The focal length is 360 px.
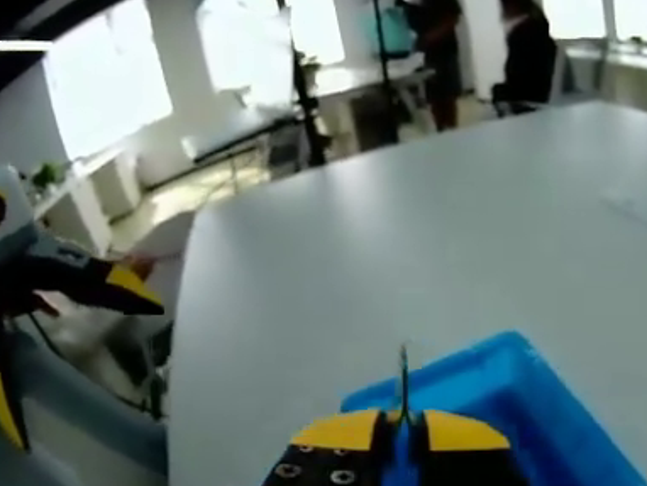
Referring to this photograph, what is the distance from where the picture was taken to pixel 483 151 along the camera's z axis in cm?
62.2

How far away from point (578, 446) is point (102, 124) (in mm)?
4603

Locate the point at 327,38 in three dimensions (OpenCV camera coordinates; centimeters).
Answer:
(-5.0, -232.7, 366.3)

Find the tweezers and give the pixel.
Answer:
[403,385]

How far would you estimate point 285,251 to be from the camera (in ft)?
1.581

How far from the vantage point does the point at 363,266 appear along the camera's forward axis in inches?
15.96

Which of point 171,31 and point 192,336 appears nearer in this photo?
point 192,336

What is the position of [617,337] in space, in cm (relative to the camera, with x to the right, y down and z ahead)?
(23.5, 8.2, 21.6)

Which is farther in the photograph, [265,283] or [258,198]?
[258,198]

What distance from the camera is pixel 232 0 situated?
325.9cm

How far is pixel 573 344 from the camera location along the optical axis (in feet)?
0.757

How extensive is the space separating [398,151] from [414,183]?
0.608 ft

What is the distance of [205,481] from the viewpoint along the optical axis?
22.2 centimetres

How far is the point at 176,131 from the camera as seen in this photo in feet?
12.447

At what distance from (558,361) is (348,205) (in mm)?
385

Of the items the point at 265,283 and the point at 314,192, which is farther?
the point at 314,192

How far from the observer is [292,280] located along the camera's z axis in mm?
422
